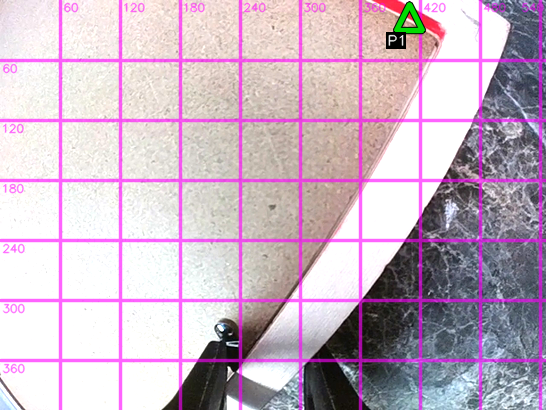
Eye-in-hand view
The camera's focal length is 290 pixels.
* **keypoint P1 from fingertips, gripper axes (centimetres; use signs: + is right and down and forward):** (+4.6, -11.0, +3.0)
